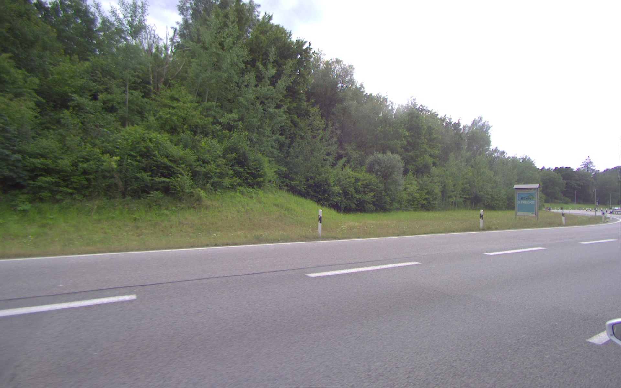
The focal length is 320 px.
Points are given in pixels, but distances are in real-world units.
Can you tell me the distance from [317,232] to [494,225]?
1113 centimetres

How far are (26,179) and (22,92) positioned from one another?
4.39 meters

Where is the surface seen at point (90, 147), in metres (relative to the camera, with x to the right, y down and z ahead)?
(-9.01, -1.90, 12.87)

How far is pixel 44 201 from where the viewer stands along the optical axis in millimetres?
11612

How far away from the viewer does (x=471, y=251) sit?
28.5 ft

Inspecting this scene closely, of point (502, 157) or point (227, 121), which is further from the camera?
point (502, 157)

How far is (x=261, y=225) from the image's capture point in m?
14.4

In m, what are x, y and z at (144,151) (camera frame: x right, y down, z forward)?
(-7.46, -1.93, 14.13)

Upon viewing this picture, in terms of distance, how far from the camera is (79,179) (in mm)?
12336

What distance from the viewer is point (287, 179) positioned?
25407 millimetres

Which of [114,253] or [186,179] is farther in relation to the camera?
[186,179]

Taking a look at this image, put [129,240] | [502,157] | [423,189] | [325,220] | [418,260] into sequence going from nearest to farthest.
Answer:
[418,260] < [129,240] < [325,220] < [423,189] < [502,157]

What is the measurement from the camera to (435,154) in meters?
55.1

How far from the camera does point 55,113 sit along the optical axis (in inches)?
573

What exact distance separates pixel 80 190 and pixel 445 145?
58.6 m

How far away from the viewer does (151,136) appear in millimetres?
14624

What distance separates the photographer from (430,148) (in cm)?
4658

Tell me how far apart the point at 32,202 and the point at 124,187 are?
2969 mm

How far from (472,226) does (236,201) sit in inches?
472

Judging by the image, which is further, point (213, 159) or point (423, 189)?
point (423, 189)

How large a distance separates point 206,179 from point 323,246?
903 centimetres

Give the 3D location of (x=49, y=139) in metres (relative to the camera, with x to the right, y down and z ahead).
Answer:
(-10.16, -2.09, 12.29)

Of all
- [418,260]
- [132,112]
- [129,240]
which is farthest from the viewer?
[132,112]
